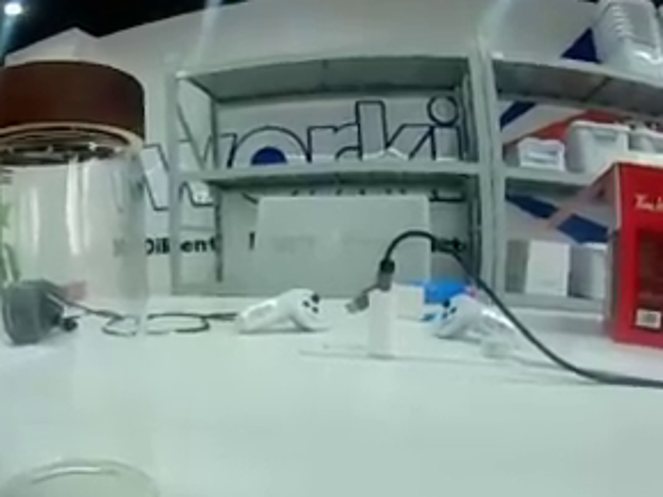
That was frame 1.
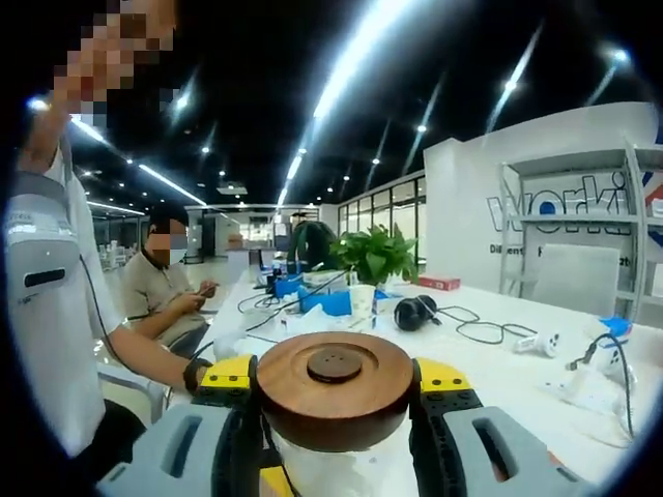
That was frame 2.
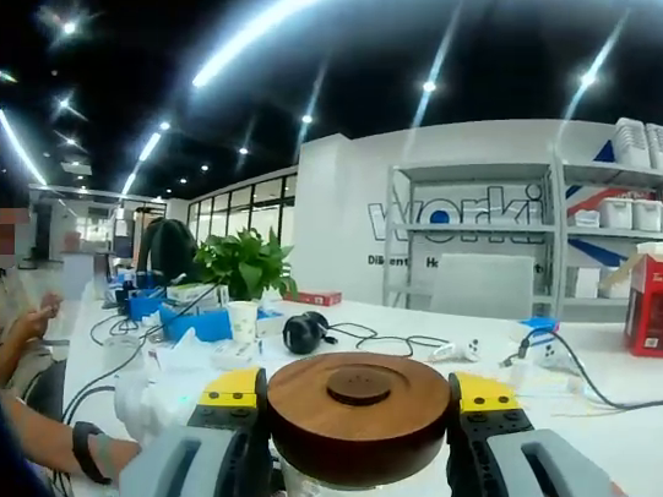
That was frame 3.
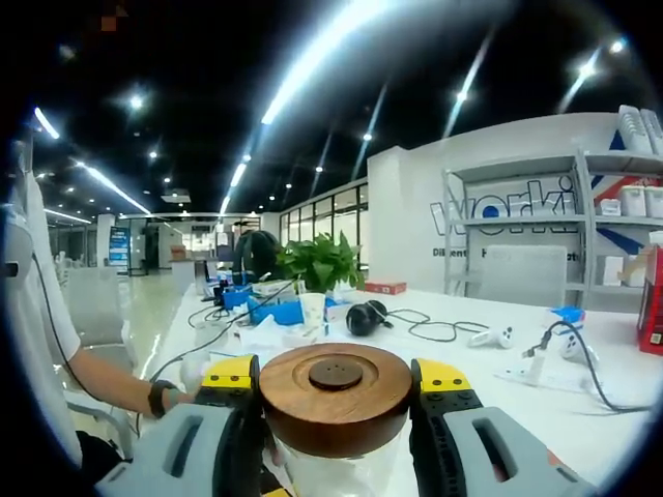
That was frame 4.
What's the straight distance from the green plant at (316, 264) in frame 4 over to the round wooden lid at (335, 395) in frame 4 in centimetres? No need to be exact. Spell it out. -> sixty-nine centimetres
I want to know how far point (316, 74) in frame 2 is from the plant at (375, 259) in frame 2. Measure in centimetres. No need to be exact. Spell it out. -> two hundred twenty-six centimetres
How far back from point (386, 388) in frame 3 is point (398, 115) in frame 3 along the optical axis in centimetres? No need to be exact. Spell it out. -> two hundred sixty-nine centimetres
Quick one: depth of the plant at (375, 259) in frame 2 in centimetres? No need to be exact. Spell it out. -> seventy-five centimetres
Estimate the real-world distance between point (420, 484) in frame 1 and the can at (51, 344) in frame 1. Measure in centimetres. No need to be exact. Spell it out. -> seventeen centimetres
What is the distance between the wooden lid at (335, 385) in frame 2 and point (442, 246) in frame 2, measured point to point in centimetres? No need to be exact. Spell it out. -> three hundred thirty-nine centimetres
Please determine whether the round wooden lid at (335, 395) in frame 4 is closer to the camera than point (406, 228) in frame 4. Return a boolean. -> true
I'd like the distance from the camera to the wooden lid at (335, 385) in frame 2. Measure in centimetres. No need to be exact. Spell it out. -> eight centimetres
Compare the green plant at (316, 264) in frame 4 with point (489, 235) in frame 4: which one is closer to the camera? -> the green plant at (316, 264) in frame 4
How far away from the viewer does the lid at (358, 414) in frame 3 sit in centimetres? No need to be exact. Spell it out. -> seven centimetres
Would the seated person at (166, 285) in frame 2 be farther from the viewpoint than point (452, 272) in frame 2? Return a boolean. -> false
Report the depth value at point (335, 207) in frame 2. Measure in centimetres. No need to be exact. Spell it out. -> six hundred fifteen centimetres
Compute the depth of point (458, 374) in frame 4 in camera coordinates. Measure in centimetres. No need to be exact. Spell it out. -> eight centimetres
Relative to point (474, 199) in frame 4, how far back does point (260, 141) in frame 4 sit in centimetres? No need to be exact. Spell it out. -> seventy-two centimetres
